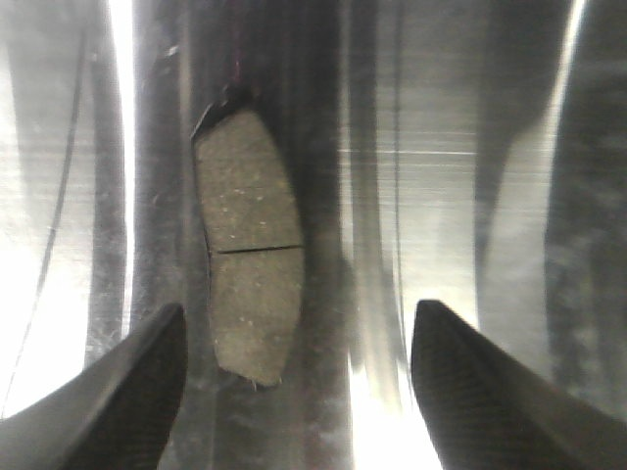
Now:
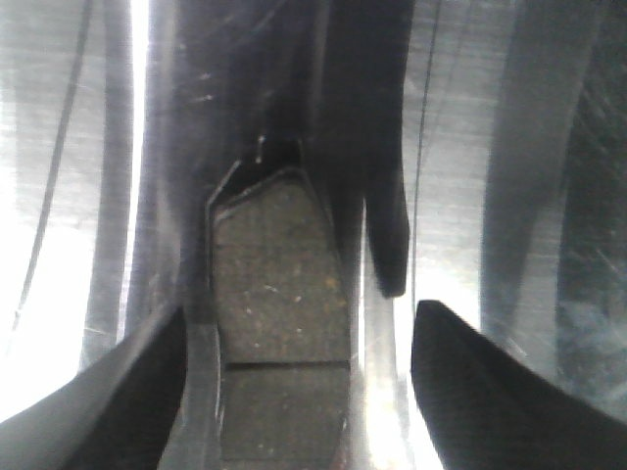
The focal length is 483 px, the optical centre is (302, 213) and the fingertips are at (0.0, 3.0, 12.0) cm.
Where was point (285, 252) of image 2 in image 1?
[247, 162]
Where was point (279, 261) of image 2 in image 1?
[244, 171]
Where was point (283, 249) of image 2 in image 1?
[245, 160]
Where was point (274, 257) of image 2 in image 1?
[240, 167]
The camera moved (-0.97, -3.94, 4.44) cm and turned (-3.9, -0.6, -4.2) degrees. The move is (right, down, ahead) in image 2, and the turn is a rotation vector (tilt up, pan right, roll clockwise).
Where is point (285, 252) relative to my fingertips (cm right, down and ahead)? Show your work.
Same point in image 1: (247, 162)
Lens distortion: small
Without the rotation = (247, 162) rotated by (3.9, 0.6, 4.2) degrees = (257, 125)
Shift in y = 125 - 252 = -127 px
Pixels from centre = 125 - 213 = -88 px
Depth = (focal length · move down - pixels from centre · move ahead) / shift = (483 · (-3.94) - (-88) · 4.44) / (-127) = (-1903.02 - (-390.72)) / (-127) = -1512.3 / (-127) = 11.9 cm
Right of the camera = (x - centre x) · depth / focal length = (285 - 302) · 11.9 / 483 = -0.4 cm
Down from the camera = (y - centre y) · depth / focal length = (252 - 213) · 11.9 / 483 = 1.0 cm
From the fingertips = (right, down, depth) - fingertips = (-0.4, 1.0, 11.9) - (0.0, 3.0, 12.0) = (-0.4, -2.0, -0.1) cm
Between the fingers? no
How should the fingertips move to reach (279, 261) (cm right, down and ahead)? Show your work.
Same point in image 1: (244, 171)
Lens distortion: small
Without the rotation = (244, 171) rotated by (3.9, 0.6, 4.2) degrees = (253, 134)
Shift in y = 134 - 261 = -127 px
Pixels from centre = 134 - 213 = -79 px
Depth = (focal length · move down - pixels from centre · move ahead) / shift = (483 · (-3.94) - (-79) · 4.44) / (-127) = (-1903.02 - (-350.76)) / (-127) = -1552.26 / (-127) = 12.2 cm
Right of the camera = (x - centre x) · depth / focal length = (279 - 302) · 12.2 / 483 = -0.6 cm
Down from the camera = (y - centre y) · depth / focal length = (261 - 213) · 12.2 / 483 = 1.2 cm
From the fingertips = (right, down, depth) - fingertips = (-0.6, 1.2, 12.2) - (0.0, 3.0, 12.0) = (-0.6, -1.8, 0.2) cm
Between the fingers? maybe
